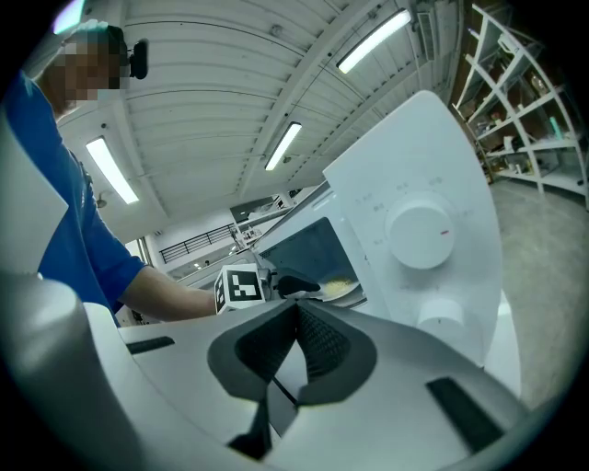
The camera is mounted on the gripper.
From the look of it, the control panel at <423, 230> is 0.2 feet from the camera.
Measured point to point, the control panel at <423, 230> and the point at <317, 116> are 10.5 feet apart.
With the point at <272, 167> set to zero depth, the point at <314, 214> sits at -8.6 feet.
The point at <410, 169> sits 0.2 feet from the camera.
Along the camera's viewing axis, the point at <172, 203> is 8.2 feet out.
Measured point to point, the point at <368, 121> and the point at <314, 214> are 14.1 feet apart.
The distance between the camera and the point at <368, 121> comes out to 9.1 feet.
